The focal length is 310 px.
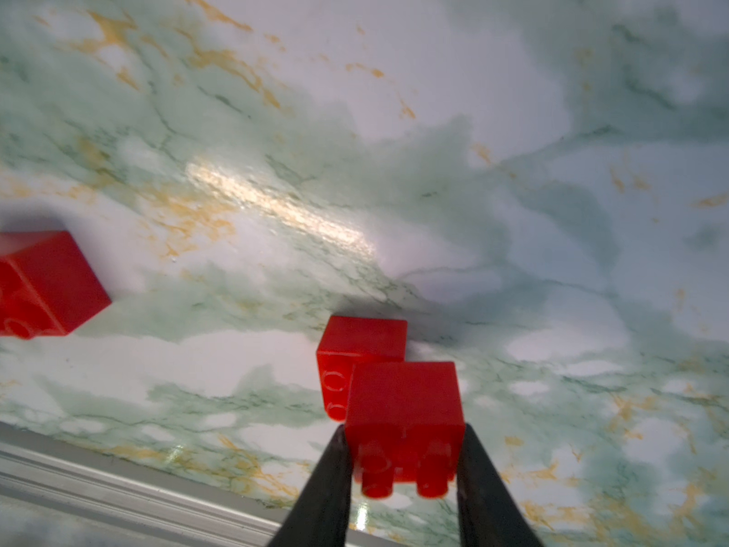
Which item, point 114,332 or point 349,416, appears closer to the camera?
point 349,416

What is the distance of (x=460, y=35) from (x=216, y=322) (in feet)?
0.43

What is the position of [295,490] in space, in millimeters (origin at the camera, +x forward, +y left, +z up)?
(199, 42, -127)

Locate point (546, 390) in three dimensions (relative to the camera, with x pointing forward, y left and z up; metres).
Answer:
(0.129, -0.081, -0.048)

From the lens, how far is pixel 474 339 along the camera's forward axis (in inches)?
4.78

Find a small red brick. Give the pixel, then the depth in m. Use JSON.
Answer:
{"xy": [405, 411], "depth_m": 0.083}

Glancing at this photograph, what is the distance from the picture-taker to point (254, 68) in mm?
88

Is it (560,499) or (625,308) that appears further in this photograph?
(560,499)

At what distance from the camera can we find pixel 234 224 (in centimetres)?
11.3

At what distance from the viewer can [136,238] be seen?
0.12m

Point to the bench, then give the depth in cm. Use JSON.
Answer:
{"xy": [555, 188], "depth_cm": 8.9}

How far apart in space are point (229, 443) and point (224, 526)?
0.314ft

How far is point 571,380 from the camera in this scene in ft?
0.41

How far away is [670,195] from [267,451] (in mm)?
213

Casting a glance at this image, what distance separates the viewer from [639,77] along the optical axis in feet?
0.24

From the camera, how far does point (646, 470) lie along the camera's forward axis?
5.71 inches

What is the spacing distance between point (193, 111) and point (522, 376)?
15.1 centimetres

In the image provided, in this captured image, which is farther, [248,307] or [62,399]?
[62,399]

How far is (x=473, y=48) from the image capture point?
3.00 inches
